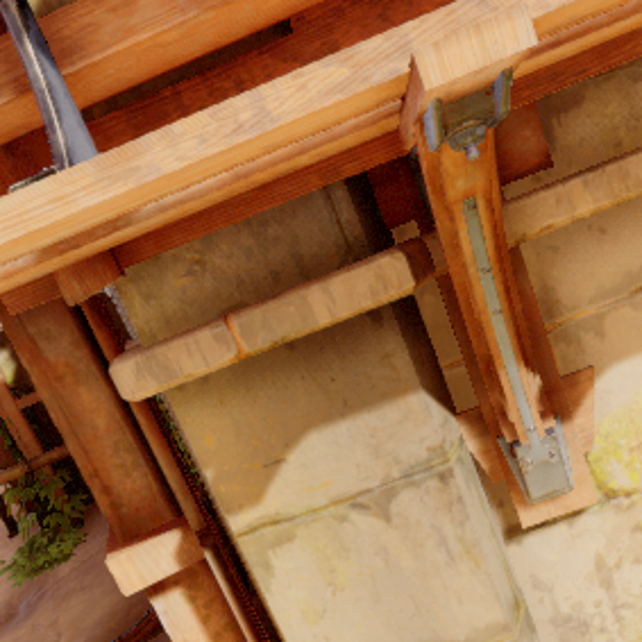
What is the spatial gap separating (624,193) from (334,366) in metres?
0.92

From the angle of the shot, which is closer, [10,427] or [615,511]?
[615,511]

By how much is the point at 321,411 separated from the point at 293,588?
1.85 feet

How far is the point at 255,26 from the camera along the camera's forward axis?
1.86 metres

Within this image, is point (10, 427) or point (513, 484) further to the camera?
point (10, 427)

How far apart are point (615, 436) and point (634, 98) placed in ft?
3.19

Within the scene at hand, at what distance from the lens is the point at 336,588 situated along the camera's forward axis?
211 cm

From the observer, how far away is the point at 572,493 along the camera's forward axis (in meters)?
2.17

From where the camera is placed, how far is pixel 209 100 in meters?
1.99

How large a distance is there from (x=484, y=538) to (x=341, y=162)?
3.77 ft

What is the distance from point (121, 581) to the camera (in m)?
2.30

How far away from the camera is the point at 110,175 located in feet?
4.34

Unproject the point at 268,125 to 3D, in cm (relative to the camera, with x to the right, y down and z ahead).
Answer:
(-8, -30, 129)

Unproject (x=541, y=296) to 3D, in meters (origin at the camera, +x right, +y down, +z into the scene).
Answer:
(0.67, -0.06, 2.17)

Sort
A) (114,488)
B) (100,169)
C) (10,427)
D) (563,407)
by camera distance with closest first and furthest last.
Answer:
(100,169), (563,407), (114,488), (10,427)

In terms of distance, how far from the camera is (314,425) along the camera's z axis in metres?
2.06

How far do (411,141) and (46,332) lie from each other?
131 centimetres

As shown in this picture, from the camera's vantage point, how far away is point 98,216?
57.7 inches

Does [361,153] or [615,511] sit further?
[615,511]

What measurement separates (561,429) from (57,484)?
8552mm

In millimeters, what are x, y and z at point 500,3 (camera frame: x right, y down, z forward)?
(292, -484, 1248)

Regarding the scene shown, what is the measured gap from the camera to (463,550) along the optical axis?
2.07 metres

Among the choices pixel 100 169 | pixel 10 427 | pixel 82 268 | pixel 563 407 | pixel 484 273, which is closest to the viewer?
pixel 100 169
